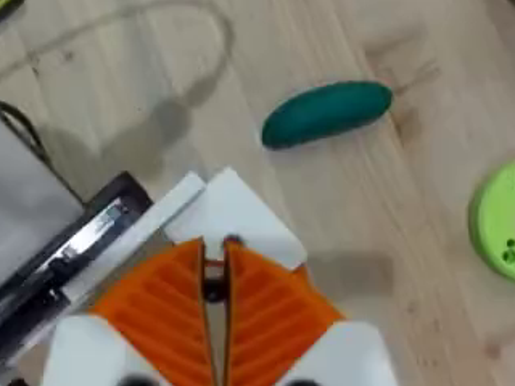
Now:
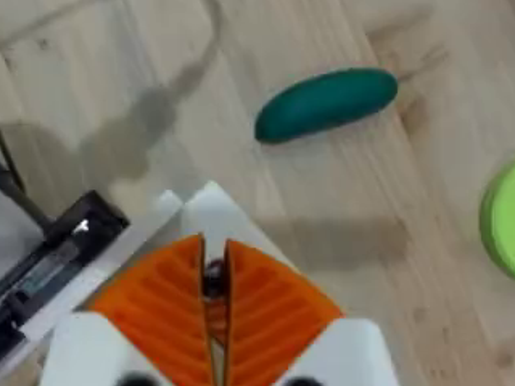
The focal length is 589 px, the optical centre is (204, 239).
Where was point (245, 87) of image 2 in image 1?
[253, 97]
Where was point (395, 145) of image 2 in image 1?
[390, 151]
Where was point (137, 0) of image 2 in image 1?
[156, 18]
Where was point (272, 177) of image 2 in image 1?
[277, 179]
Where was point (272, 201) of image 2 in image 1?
[277, 200]
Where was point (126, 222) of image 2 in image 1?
[151, 202]
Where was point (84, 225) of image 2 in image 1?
[117, 202]
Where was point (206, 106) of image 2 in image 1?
[218, 114]
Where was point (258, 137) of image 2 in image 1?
[264, 143]
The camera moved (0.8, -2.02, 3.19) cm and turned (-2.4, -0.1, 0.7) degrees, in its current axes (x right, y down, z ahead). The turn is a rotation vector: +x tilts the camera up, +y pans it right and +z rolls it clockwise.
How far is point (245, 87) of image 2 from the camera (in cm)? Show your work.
In image 1: (253, 97)
Lens distortion: small
Without the rotation = (253, 97) rotated by (2.4, 0.1, -0.7) degrees = (253, 70)
Parallax in y = 70 - 87 = -17 px
Pixels from centre = 70 - 239 = -169 px
Depth = (focal length × move down - pixels from centre × move ahead) / parallax = (589 × (-2.02) - (-169) × 3.19) / (-17) = (-1189.78 - (-539.11)) / (-17) = -650.67 / (-17) = 38.3 cm
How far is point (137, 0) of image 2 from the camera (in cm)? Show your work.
In image 1: (156, 18)
Lens distortion: small
Without the rotation = (156, 18) rotated by (2.4, 0.1, -0.7) degrees = (153, -10)
Parallax in x = 153 - 137 = 16 px
Pixels from centre = 153 - 204 = -51 px
Depth = (focal length × move right - pixels from centre × move ahead) / parallax = (589 × 0.8 - (-51) × 3.19) / 16 = (471.2 - (-162.69)) / 16 = 633.89 / 16 = 39.6 cm
